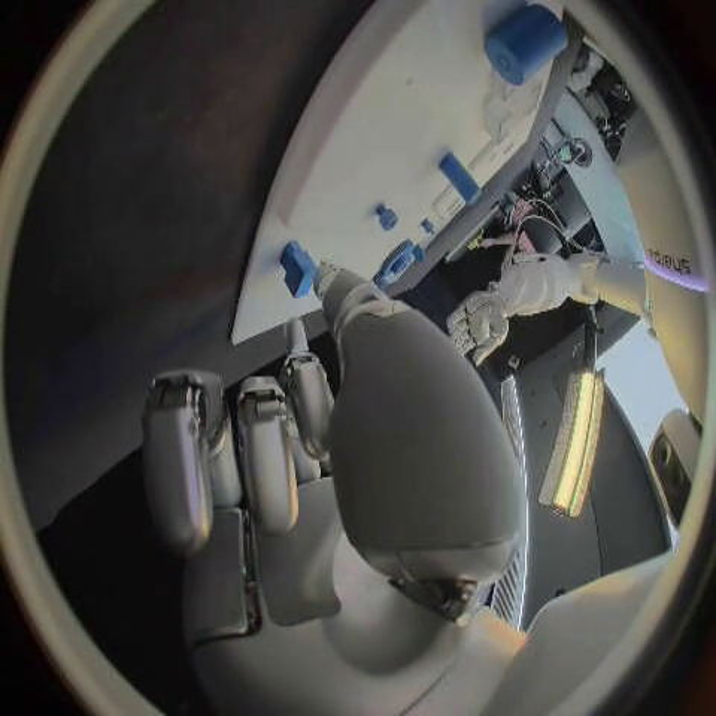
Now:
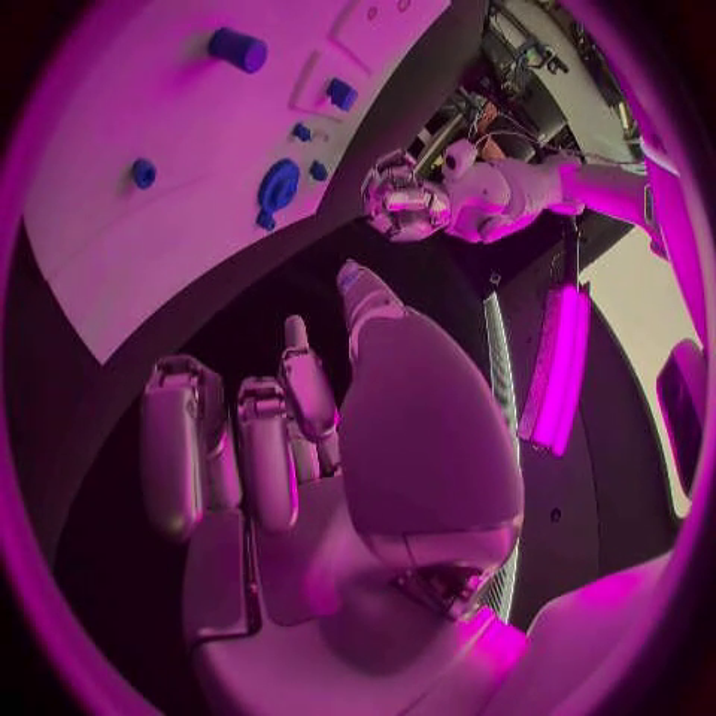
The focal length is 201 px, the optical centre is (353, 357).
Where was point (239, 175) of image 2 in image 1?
[388, 242]
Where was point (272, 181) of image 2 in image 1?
[399, 254]
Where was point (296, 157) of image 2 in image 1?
[415, 240]
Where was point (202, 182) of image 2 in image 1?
[375, 238]
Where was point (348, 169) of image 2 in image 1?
[426, 252]
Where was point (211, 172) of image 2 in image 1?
[382, 233]
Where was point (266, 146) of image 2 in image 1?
[407, 228]
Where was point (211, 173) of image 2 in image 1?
[381, 234]
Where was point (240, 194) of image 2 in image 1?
[379, 256]
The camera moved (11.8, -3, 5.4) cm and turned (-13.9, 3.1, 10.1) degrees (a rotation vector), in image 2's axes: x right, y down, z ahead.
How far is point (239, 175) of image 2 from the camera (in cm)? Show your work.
In image 1: (388, 242)
Lens distortion: too large to triangulate
Depth by eye ≈ 14.6 cm
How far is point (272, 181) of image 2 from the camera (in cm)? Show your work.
In image 1: (399, 254)
Lens distortion: too large to triangulate
Depth by eye ≈ 18.3 cm
